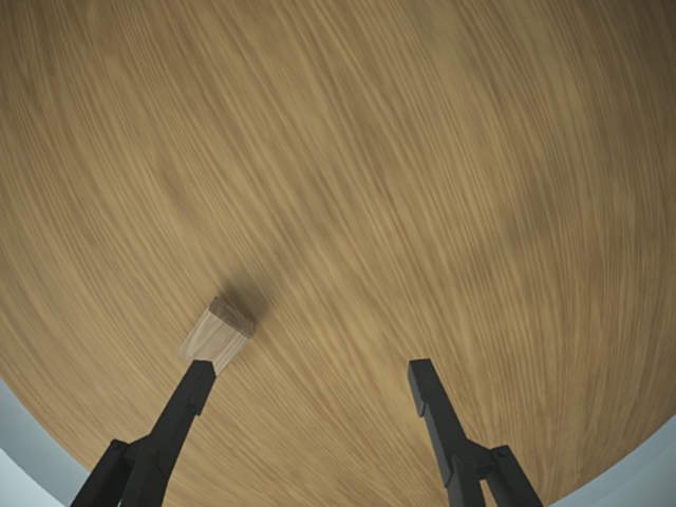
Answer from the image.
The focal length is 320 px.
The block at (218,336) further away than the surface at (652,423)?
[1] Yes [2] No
[2]
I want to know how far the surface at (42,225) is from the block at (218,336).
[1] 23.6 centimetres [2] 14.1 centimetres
[2]
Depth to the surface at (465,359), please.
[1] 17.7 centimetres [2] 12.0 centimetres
[1]
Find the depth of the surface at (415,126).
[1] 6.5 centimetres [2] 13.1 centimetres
[2]
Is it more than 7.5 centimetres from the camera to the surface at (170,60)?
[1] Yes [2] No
[1]
